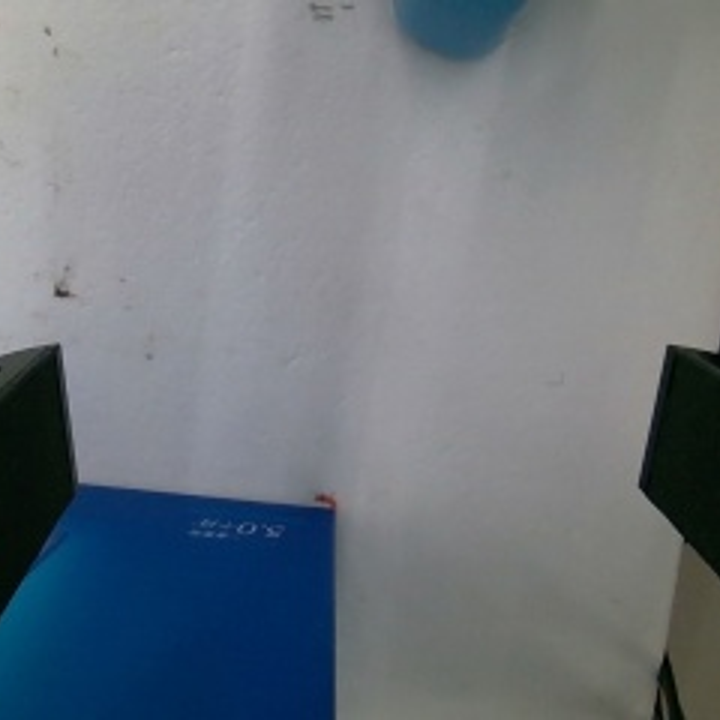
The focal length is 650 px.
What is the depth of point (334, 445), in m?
0.258
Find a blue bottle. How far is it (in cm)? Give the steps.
Position in the image: (457, 28)
Edge pixels: (406, 30), (505, 30)
Size in pixels = 505 − 406 = 99 px
Actual size ≈ 3.5 cm
Depth = focal length × actual size ÷ size in pixels = 650 × 3.5 ÷ 99 = 23.0 cm
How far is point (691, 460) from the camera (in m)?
0.092
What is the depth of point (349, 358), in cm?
25.3
